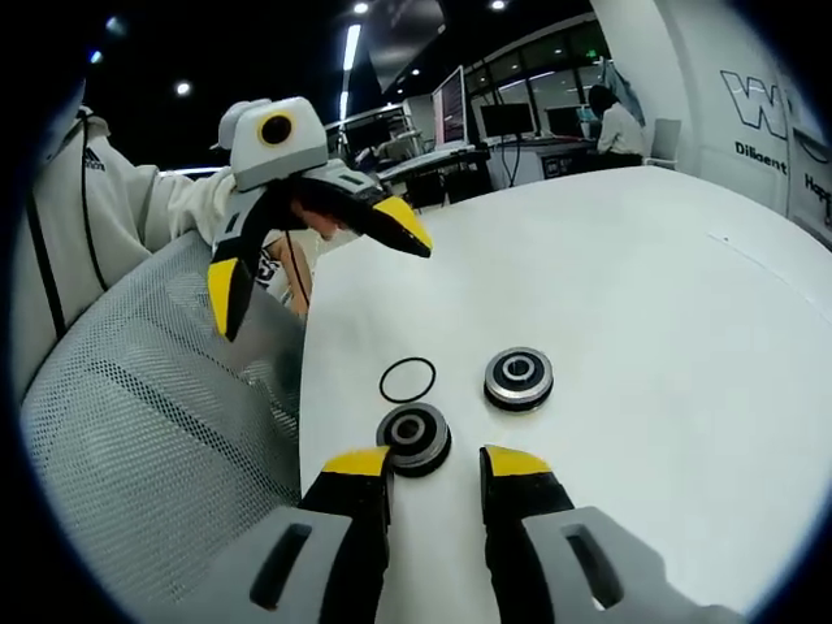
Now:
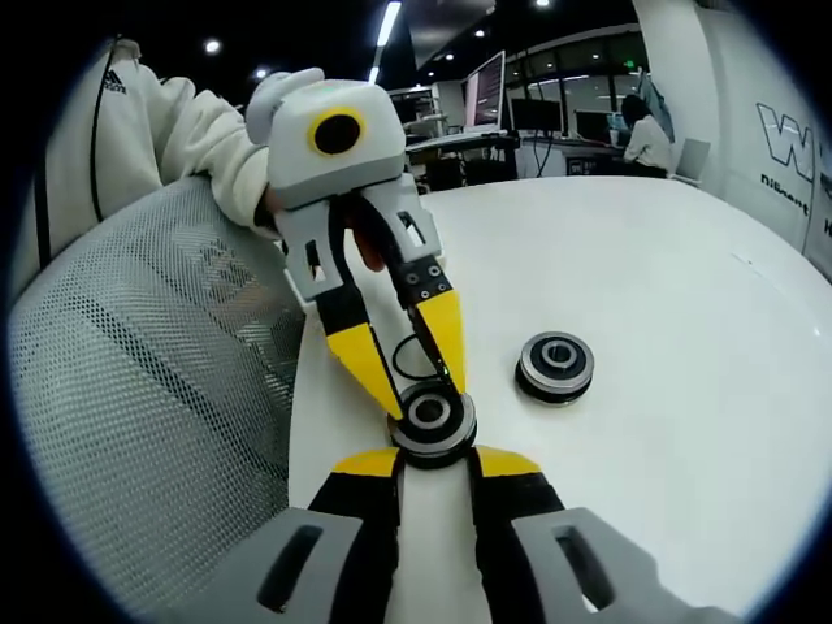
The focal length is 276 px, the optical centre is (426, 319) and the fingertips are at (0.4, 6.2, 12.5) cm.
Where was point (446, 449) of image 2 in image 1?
[423, 459]
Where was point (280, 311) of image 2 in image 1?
[278, 347]
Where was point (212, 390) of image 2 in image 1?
[228, 429]
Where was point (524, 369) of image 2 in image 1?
[488, 386]
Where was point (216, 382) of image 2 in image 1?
[231, 422]
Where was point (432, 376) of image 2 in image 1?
[412, 398]
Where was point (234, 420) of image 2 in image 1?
[251, 453]
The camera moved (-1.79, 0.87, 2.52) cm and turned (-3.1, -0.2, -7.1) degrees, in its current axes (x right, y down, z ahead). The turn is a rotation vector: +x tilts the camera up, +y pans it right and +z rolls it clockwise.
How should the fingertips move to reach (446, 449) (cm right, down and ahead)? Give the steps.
Match in image 1: (423, 459)
Lens distortion: too large to triangulate
Estimated depth ≈ 10.9 cm
Right of the camera ≈ 0.9 cm
Down from the camera ≈ 5.6 cm
Offset = (right, down, depth) - fingertips = (0.9, 5.6, 10.9) - (0.4, 6.2, 12.5) = (0.5, -0.6, -1.6) cm
Between the fingers? yes
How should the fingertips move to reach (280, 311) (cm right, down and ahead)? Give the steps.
Match in image 1: (278, 347)
Lens distortion: too large to triangulate
Estimated depth ≈ 24.3 cm
Right of the camera ≈ -14.3 cm
Down from the camera ≈ -0.8 cm
Offset = (right, down, depth) - fingertips = (-14.3, -0.8, 24.3) - (0.4, 6.2, 12.5) = (-14.7, -7.0, 11.8) cm
Between the fingers? no
